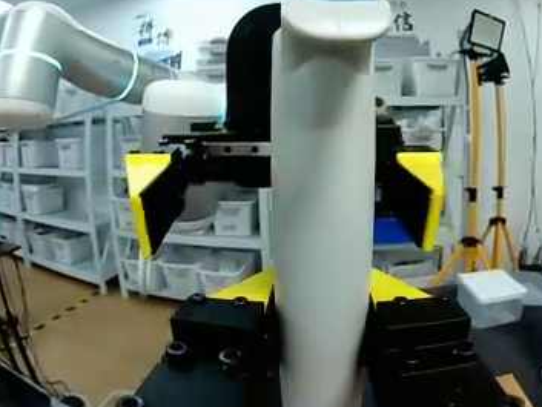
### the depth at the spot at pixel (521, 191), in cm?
Approx. 198.5 cm.

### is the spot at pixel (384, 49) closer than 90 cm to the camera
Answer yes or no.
No.

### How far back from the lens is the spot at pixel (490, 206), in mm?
Approx. 2044 mm.

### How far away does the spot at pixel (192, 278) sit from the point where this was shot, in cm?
Approx. 206.9 cm.

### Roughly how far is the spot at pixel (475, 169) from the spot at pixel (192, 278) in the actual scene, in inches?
Approx. 72.7 in.

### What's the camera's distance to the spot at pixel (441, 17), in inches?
Approx. 75.8 in.

